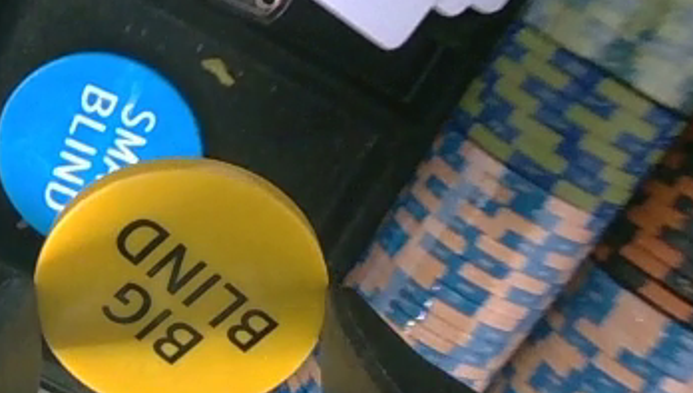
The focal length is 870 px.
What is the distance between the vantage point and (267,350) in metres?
0.15

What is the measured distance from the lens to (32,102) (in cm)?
19.3

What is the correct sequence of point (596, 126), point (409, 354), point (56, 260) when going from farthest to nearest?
point (596, 126) > point (56, 260) > point (409, 354)

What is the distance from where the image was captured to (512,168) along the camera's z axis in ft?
0.57

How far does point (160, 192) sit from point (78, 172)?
7.2cm

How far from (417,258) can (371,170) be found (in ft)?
0.09

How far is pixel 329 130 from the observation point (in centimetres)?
20.8

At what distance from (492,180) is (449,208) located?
0.034ft

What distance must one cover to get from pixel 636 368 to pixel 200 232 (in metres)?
0.10

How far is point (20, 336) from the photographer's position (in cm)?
11.8

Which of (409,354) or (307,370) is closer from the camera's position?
(409,354)

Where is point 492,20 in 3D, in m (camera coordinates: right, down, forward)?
(0.030, -0.037, 0.186)

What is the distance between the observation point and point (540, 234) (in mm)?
177

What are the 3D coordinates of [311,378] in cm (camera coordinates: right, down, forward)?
(-0.8, 4.0, 19.4)

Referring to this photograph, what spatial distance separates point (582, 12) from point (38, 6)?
0.385ft

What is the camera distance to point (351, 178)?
0.694 feet

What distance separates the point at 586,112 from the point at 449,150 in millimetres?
28

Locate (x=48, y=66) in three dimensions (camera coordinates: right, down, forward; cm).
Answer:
(-6.9, -3.0, 19.1)

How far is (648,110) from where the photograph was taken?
0.17m

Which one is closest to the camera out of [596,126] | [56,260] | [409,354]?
[409,354]

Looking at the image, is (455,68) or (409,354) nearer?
(409,354)

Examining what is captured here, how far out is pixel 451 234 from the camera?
0.589 ft

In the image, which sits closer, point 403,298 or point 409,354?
point 409,354
